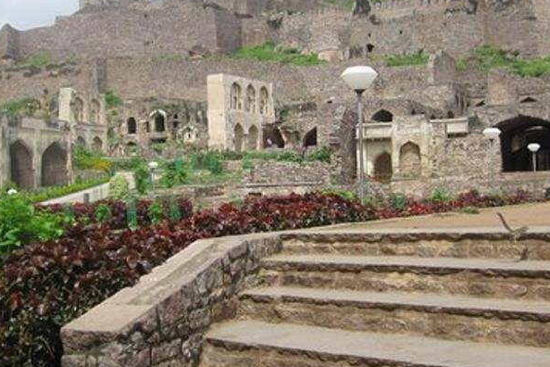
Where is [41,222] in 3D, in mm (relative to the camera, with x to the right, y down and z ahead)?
(-1896, 319, 7032)

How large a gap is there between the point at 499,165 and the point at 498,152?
1.48 feet

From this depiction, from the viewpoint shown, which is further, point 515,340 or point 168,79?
point 168,79

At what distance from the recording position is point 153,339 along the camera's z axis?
16.9 ft

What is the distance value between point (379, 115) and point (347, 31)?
23490 mm

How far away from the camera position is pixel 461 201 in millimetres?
17805

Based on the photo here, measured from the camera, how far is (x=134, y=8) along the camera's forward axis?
249ft

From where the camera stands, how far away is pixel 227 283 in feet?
20.4

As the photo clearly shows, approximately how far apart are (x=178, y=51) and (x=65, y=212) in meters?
65.3

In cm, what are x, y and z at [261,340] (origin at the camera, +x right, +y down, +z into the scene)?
(-9, 97, 548)

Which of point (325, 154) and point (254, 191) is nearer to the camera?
point (254, 191)

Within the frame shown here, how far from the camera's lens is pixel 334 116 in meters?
49.0

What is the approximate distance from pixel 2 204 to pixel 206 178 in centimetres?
2815

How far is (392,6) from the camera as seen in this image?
215ft

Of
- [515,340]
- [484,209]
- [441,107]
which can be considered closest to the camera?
[515,340]

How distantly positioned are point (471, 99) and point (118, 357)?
159ft

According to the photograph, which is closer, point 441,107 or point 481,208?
point 481,208

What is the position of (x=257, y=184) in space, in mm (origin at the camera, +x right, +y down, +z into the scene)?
(-531, 42, 26737)

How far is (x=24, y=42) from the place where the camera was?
76.3m

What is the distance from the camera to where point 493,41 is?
62726 mm

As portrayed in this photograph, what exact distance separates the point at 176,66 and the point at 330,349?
60164mm

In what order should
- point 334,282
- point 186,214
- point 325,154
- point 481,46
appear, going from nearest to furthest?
point 334,282 < point 186,214 < point 325,154 < point 481,46

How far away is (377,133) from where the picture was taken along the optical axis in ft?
117
